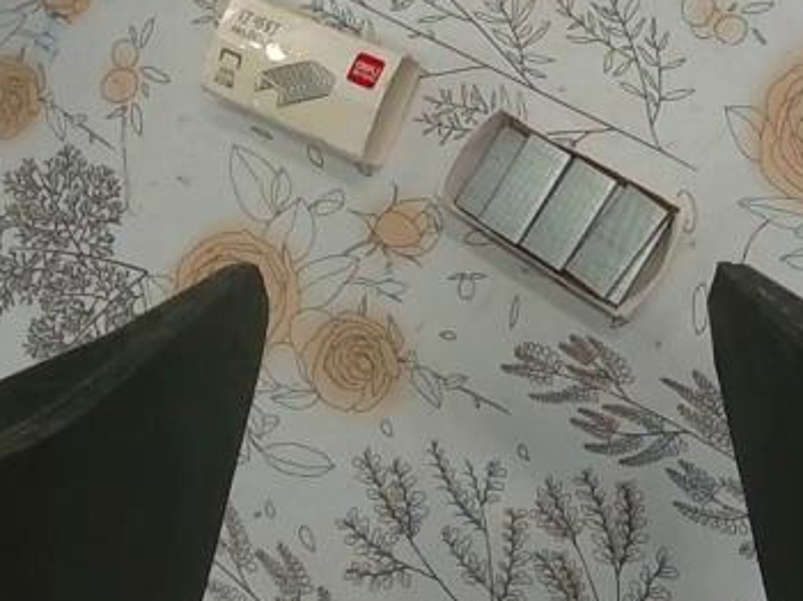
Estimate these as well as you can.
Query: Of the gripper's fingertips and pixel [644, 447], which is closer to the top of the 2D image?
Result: The gripper's fingertips.
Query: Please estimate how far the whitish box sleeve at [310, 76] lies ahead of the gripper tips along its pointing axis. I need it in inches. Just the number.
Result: 3.6
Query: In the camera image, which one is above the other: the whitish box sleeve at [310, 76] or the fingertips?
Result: The whitish box sleeve at [310, 76].
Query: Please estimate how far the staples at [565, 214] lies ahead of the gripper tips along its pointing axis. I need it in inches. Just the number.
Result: 2.2
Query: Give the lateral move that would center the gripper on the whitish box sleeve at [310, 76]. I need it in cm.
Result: left: 4.8
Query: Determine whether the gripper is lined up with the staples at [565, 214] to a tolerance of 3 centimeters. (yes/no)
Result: No.
